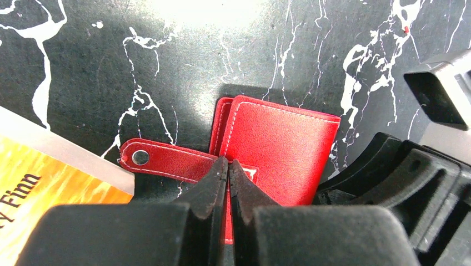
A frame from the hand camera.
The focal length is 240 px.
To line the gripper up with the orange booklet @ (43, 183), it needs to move 3.4 in to the left.
